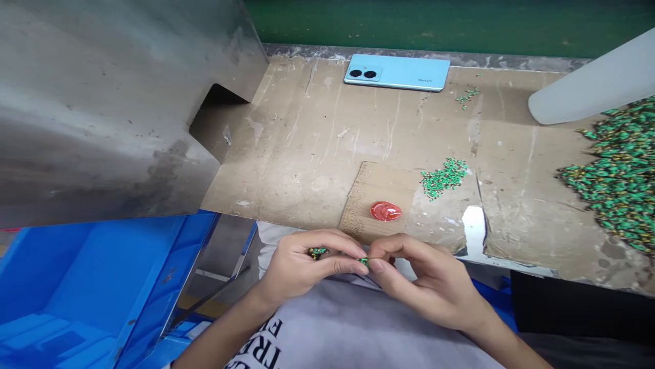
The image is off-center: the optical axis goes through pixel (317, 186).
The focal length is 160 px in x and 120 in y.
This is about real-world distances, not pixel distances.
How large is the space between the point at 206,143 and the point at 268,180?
0.501 ft

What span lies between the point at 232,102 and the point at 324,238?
35.1 cm

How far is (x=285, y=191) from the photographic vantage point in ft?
0.855

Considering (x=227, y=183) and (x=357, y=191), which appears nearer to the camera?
(x=357, y=191)

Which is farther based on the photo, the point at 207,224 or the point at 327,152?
the point at 207,224

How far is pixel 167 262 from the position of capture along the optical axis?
1.302 ft

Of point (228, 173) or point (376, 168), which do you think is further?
point (228, 173)

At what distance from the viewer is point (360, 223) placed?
0.237m

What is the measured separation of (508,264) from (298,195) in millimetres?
315

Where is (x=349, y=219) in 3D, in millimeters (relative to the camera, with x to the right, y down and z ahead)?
(48, 66, 240)

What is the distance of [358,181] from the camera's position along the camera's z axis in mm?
249

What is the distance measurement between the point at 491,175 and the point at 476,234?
0.117 metres

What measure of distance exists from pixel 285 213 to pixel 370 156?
0.597 ft

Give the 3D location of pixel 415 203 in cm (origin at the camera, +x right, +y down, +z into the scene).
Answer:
(14.6, 3.4, 23.7)

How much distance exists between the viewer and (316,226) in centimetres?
24.6

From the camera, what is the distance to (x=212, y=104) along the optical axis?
304 mm

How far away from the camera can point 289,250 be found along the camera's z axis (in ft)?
0.532

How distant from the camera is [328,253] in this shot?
0.601 feet

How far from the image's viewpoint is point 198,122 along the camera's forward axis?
11.89 inches

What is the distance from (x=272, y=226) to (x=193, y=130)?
29.9cm

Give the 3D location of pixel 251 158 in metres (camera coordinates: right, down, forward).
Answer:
(-0.114, -0.061, 0.277)
